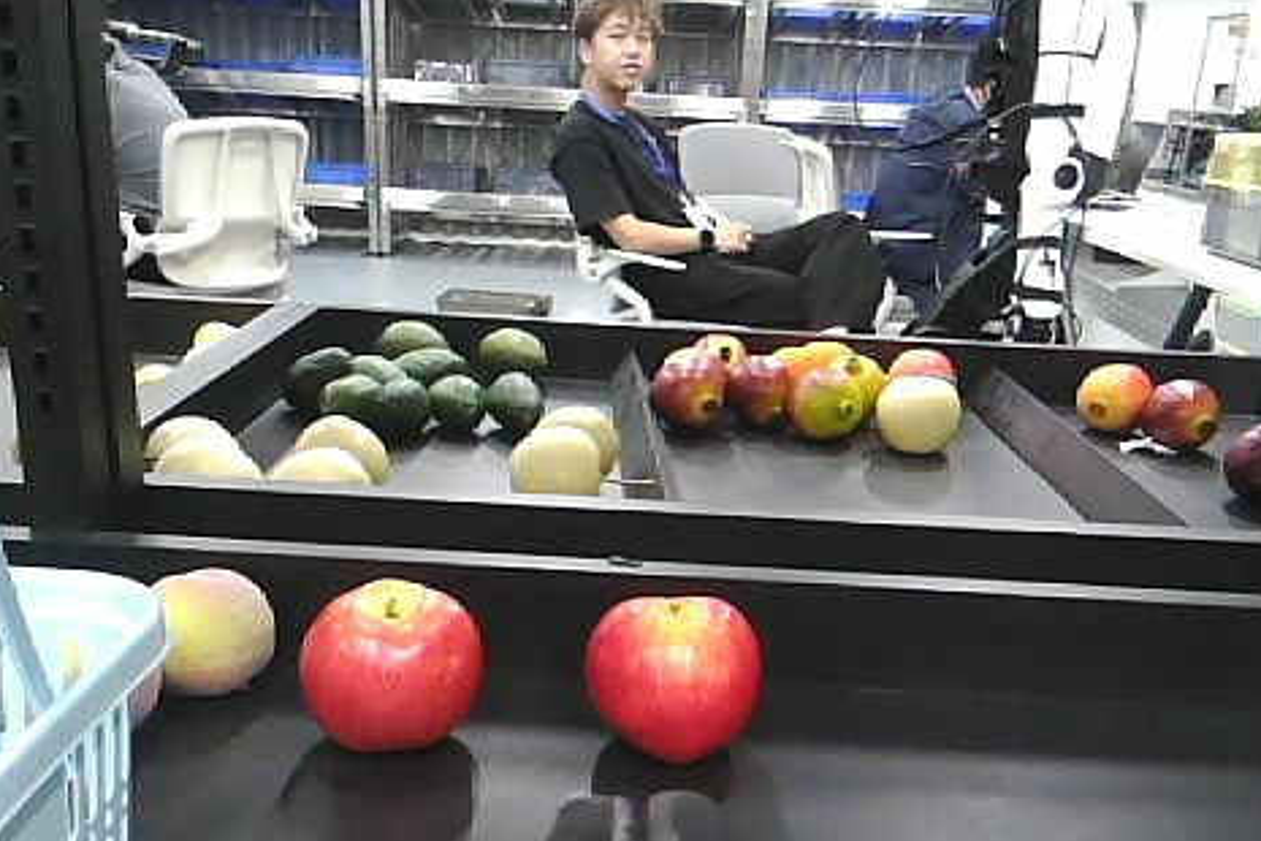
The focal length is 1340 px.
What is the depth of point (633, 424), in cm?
132.7
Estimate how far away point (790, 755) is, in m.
0.764
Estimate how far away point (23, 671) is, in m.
0.431
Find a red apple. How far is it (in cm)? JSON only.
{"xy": [671, 663], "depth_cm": 71.0}
